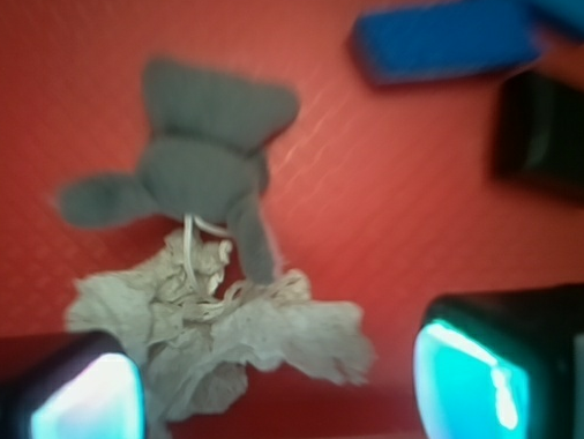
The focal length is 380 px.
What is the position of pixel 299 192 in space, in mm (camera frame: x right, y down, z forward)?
(3, -11, 151)

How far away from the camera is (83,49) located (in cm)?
14.8

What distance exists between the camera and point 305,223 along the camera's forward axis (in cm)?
15.0

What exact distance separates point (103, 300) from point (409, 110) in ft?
0.443

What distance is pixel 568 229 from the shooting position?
0.525ft

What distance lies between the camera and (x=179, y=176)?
4.53 inches

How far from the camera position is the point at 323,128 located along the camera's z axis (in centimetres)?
15.4

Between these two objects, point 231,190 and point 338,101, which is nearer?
point 231,190

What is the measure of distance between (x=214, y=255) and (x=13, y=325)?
88mm

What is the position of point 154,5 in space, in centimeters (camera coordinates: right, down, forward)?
(-5.7, -8.9, 15.2)

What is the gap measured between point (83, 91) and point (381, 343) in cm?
15.4

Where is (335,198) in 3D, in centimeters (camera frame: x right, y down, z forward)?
(1.7, -0.8, 15.2)

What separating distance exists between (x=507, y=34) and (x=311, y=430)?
0.175m

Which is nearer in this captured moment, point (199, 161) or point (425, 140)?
point (199, 161)

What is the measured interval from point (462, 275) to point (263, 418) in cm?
9.5

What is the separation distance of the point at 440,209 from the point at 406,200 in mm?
15

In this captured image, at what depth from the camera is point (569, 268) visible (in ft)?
0.520

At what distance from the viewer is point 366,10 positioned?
0.523ft

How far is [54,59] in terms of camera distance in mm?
146

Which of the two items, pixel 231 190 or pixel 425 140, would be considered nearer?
pixel 231 190

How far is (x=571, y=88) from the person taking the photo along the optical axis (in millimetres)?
145
